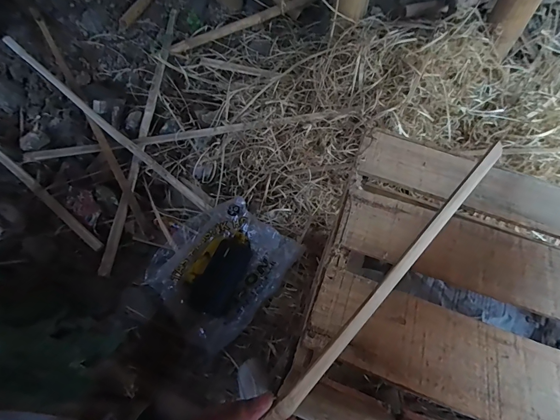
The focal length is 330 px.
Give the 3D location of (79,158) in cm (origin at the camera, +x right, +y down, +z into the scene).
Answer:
(-53.9, -13.8, 89.8)

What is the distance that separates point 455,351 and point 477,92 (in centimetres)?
81.4

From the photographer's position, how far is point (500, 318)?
534 mm

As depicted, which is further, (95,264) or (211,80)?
(211,80)

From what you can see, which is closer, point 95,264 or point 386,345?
point 386,345

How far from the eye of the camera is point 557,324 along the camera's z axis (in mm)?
545

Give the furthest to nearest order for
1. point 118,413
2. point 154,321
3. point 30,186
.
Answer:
point 30,186 → point 154,321 → point 118,413

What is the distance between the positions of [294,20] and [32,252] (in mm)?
1107

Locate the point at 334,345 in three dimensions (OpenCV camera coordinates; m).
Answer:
(0.045, 0.112, 0.276)

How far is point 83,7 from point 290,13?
0.717 m

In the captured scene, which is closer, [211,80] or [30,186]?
[30,186]

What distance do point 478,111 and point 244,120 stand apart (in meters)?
0.617

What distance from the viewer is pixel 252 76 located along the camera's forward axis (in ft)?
3.395

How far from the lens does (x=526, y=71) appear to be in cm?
94.6

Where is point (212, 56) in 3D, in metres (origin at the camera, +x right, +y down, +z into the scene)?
(-0.228, -0.513, 1.119)

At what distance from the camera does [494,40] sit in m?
0.928

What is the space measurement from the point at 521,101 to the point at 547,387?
0.823 meters

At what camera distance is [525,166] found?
77.3cm

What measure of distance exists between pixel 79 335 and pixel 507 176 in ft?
2.515

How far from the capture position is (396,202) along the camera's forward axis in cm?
42.7

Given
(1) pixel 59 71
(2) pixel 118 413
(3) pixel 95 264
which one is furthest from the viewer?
(1) pixel 59 71

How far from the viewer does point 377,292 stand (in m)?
0.282

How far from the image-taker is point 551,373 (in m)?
0.319
